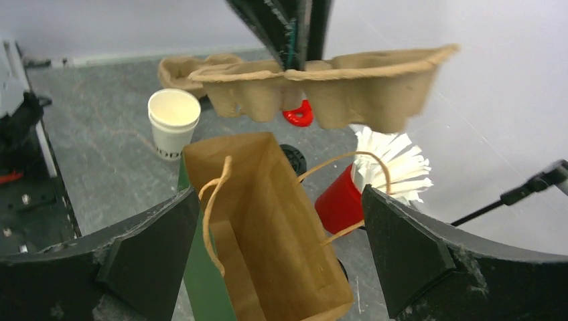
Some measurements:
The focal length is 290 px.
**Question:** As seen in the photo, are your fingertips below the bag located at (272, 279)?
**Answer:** no

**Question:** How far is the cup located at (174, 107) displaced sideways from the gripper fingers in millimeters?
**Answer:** 194 left

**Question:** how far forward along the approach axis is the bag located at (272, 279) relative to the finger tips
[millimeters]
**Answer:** 54

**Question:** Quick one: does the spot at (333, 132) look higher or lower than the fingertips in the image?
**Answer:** higher

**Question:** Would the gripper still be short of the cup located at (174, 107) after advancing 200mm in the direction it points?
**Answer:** yes

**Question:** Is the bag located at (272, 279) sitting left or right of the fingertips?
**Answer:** left

